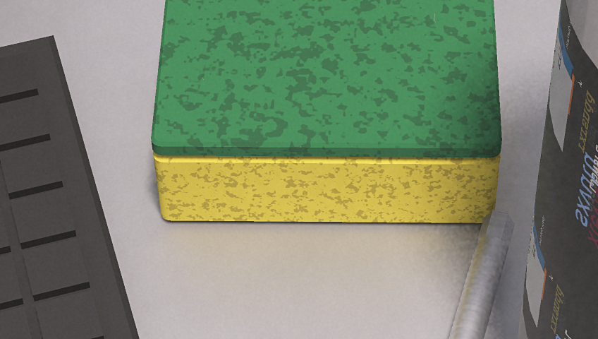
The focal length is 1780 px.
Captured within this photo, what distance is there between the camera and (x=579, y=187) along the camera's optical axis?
38.7cm

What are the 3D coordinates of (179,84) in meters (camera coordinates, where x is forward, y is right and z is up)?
(0.516, -0.035, 0.025)

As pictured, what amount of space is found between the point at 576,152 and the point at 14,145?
209 millimetres

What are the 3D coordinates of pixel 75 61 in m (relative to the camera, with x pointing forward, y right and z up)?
(0.574, -0.072, 0.035)

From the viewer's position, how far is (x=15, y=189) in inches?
20.43

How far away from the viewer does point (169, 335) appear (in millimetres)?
506

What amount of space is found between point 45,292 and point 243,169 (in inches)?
2.61

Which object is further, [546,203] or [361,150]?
[361,150]

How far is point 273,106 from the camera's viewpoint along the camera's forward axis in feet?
1.67

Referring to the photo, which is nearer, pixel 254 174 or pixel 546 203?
pixel 546 203

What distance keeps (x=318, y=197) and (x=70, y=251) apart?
7.4 cm

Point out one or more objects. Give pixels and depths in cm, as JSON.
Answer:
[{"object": "sponge", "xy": [327, 111], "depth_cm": 50.9}]

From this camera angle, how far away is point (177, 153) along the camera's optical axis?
0.51 metres

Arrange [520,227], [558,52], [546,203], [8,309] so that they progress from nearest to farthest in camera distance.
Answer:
[558,52] → [546,203] → [8,309] → [520,227]

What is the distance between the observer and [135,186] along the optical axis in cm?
54.1

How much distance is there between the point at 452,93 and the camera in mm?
512

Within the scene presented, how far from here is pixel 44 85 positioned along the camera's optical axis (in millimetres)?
549

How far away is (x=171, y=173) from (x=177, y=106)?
0.02m
